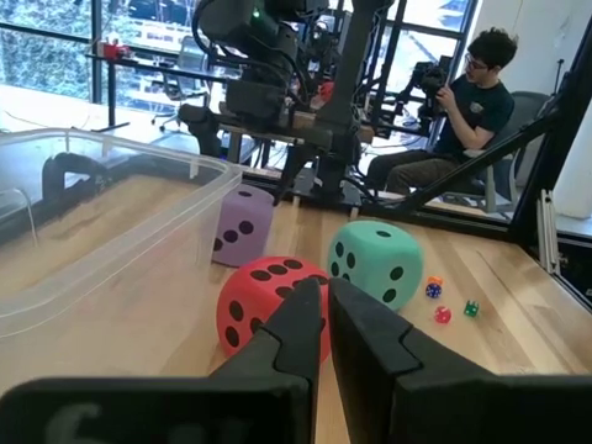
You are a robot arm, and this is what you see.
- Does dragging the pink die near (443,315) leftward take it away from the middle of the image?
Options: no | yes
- no
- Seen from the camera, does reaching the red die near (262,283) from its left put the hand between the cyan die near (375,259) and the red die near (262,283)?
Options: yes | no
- no
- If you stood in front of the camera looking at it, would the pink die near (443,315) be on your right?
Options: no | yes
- no
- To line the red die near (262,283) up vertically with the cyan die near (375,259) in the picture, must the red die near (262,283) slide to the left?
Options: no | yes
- no
